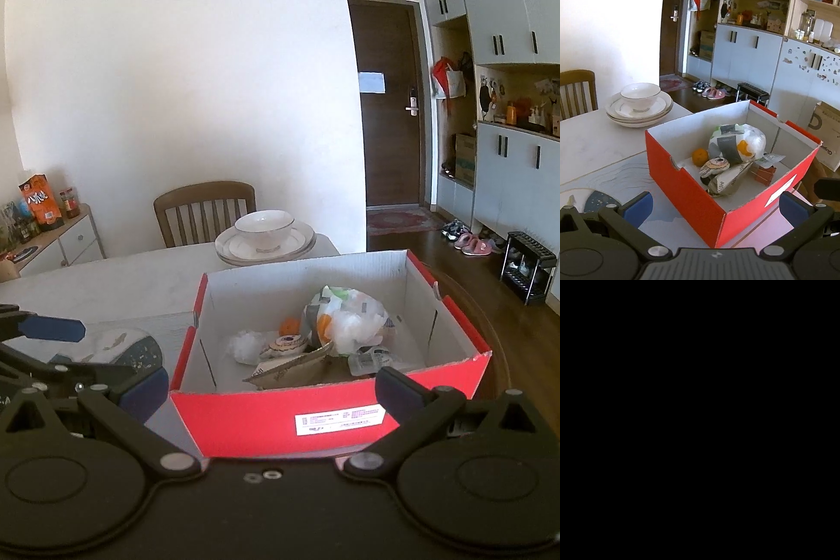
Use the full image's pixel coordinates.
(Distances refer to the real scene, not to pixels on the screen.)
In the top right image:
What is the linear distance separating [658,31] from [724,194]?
1190 millimetres

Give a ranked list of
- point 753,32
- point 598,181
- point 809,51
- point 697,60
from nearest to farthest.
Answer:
point 598,181 < point 809,51 < point 753,32 < point 697,60

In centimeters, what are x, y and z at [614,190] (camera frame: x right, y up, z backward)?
(-16.0, -9.2, -33.3)

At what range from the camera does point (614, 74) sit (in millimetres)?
1114

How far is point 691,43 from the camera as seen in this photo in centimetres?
275.9

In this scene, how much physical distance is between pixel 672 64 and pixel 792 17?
2045 mm

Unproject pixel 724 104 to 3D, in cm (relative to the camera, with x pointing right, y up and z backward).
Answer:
(30.0, 44.1, -236.5)

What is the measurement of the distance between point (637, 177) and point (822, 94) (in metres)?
1.734

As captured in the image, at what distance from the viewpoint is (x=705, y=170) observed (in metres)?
0.343

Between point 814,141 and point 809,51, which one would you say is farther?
point 809,51

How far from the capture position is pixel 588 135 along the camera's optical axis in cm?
46.2

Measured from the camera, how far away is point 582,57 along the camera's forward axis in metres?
0.920

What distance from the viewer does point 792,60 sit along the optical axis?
5.345 feet

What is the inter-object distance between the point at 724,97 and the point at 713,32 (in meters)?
0.911

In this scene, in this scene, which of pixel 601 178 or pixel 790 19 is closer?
pixel 601 178

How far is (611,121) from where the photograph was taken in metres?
0.520

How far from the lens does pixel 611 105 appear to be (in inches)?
19.95

